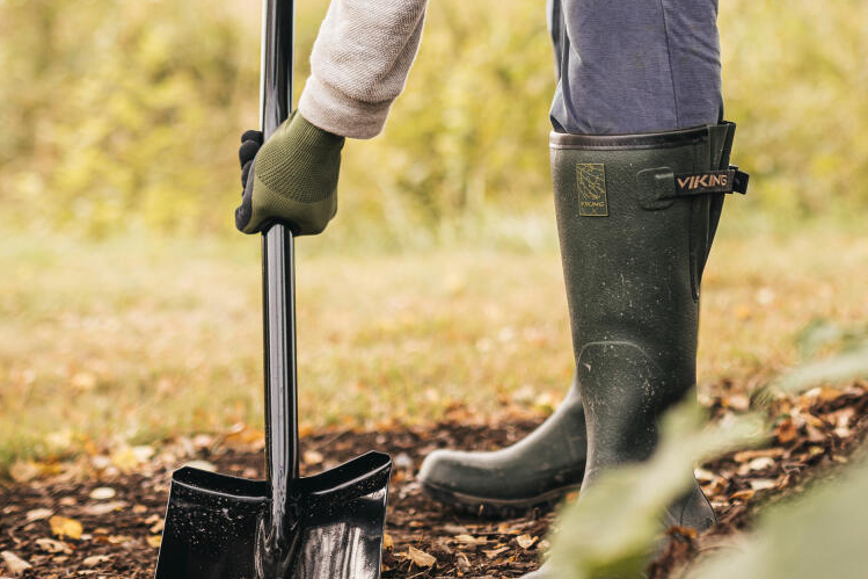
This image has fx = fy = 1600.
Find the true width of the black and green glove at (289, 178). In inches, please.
I'd estimate 4.5 in.

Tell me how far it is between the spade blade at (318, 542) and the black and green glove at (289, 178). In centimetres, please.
About 32.6 cm.

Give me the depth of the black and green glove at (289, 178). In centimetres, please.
Close to 147.3 cm.

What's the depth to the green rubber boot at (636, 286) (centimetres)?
The camera is 135.4 cm from the green rubber boot at (636, 286).

